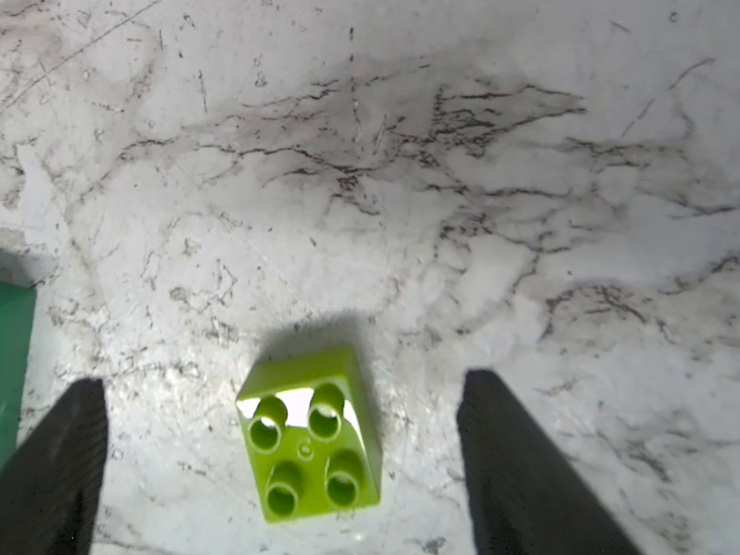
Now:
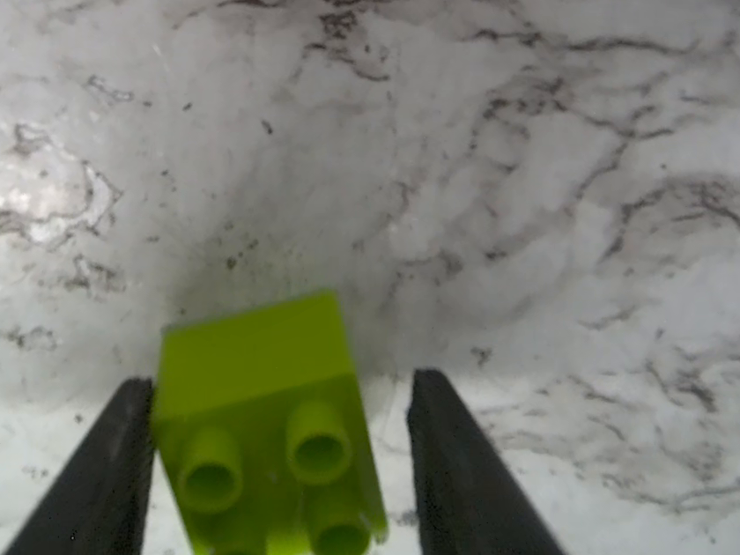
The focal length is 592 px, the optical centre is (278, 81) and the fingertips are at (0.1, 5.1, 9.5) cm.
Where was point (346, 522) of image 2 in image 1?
[343, 478]
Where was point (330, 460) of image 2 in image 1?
[330, 429]
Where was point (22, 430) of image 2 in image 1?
[179, 433]
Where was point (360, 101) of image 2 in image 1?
[364, 227]
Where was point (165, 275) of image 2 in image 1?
[259, 332]
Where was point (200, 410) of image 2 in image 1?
[259, 395]
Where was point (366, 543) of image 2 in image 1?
[356, 497]
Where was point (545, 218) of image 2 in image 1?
[492, 306]
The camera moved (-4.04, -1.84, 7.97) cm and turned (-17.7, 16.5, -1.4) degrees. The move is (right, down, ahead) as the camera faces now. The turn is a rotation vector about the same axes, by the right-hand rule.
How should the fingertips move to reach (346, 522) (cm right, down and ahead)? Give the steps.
Match in image 1: (343, 478)
Lens distortion: small
Without the rotation = (343, 478) rotated by (17.7, -16.5, 1.4) degrees = (166, 254)
Disparity in y = 254 − 522 = -268 px
Pixels from centre = 254 − 81 = 173 px
Depth = (focal length × move down − pixels from centre × move ahead) ÷ disparity = (592 × (-1.84) − 173 × 7.97) ÷ (-268) = (-1089.28 − 1378.81) ÷ (-268) = -2468.09 ÷ (-268) = 9.2 cm
Right of the camera ≈ 1.1 cm
Down from the camera ≈ 6.4 cm
From the fingertips = (right, down, depth) − fingertips = (1.1, 6.4, 9.2) − (0.1, 5.1, 9.5) = (1.0, 1.3, -0.3) cm
If I closed now, would that point be between the fingertips? maybe
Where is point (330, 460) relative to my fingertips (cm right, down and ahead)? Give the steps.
Match in image 1: (330, 429)
Lens distortion: small
Without the rotation = (330, 429) rotated by (17.7, -16.5, 1.4) degrees = (155, 217)
Disparity in y = 217 − 460 = -243 px
Pixels from centre = 217 − 81 = 136 px
Depth = (focal length × move down − pixels from centre × move ahead) ÷ disparity = (592 × (-1.84) − 136 × 7.97) ÷ (-243) = (-1089.28 − 1083.92) ÷ (-243) = -2173.2 ÷ (-243) = 8.9 cm
Right of the camera ≈ 0.8 cm
Down from the camera ≈ 5.3 cm
From the fingertips = (right, down, depth) − fingertips = (0.8, 5.3, 8.9) − (0.1, 5.1, 9.5) = (0.7, 0.2, -0.6) cm
If I closed now, would that point be between the fingertips? yes
